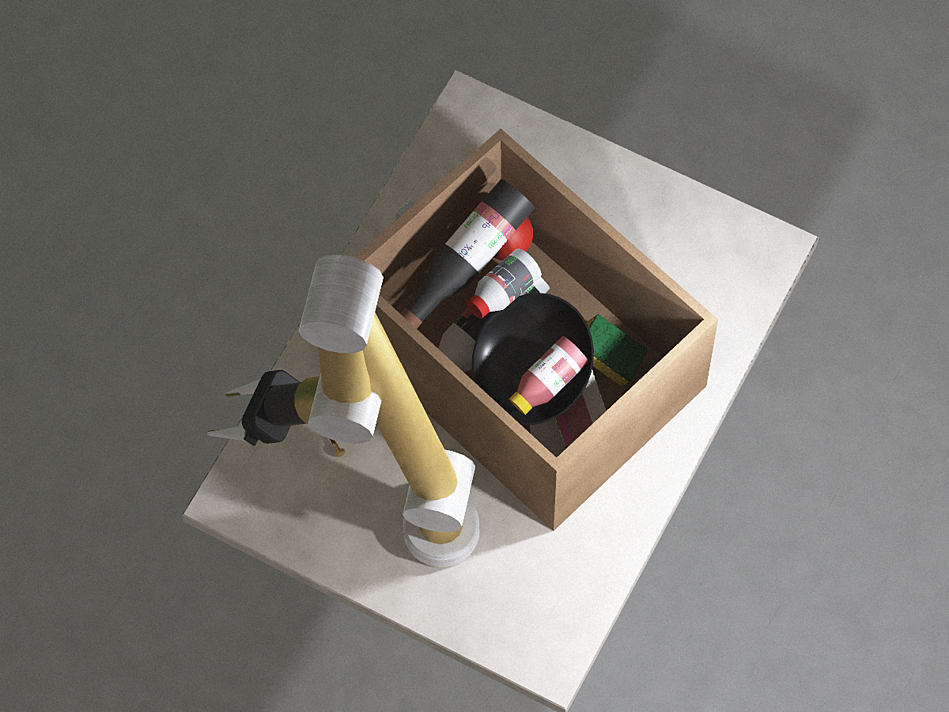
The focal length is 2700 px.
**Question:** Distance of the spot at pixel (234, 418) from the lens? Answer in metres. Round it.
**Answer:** 4.6

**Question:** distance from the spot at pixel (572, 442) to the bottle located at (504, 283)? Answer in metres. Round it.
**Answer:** 0.2

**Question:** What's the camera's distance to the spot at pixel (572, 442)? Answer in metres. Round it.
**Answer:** 3.6

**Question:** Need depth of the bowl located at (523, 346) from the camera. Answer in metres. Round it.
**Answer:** 3.6

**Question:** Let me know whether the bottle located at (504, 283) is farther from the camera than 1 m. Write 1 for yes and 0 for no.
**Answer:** 1

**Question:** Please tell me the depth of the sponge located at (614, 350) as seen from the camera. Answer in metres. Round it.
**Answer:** 3.7

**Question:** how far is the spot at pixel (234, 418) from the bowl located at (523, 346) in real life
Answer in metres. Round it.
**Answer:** 1.1

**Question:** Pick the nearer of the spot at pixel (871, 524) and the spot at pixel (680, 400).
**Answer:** spot at pixel (680, 400)

